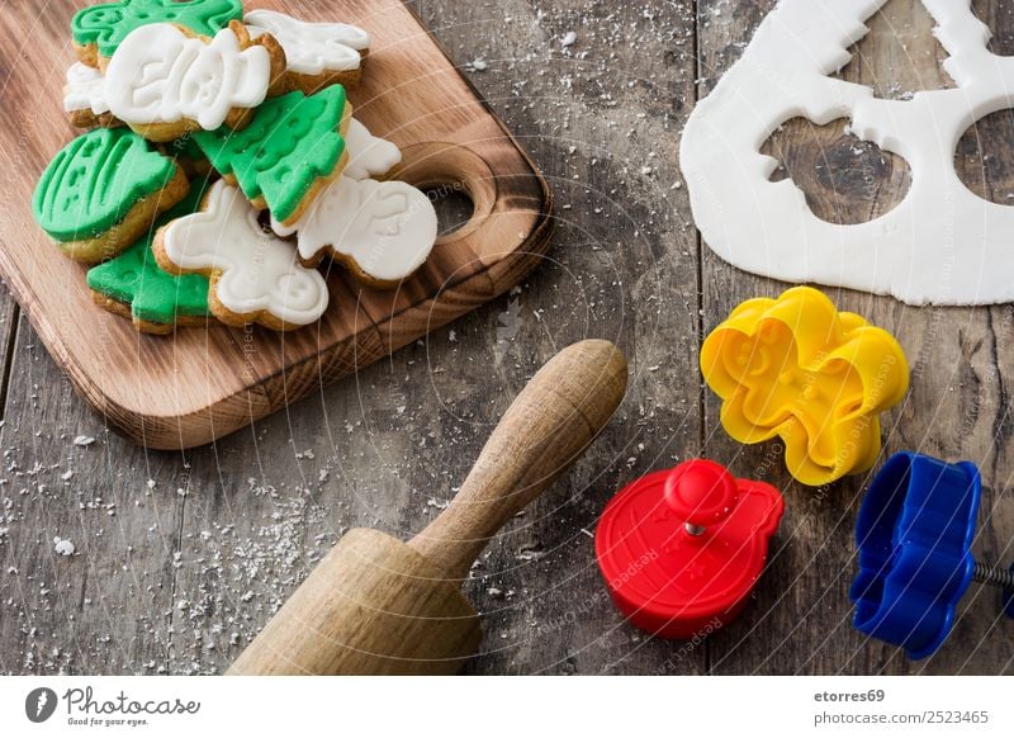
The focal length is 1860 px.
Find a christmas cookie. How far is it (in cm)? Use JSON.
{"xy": [190, 79], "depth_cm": 66.8}
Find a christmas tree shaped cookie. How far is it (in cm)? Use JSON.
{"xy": [284, 151], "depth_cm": 66.2}
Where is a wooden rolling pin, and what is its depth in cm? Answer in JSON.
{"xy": [430, 568], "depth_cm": 60.8}
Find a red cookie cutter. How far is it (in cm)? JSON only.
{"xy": [686, 545], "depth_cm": 63.6}
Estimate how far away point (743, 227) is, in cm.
70.8
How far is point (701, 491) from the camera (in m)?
0.61
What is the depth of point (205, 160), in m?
0.68
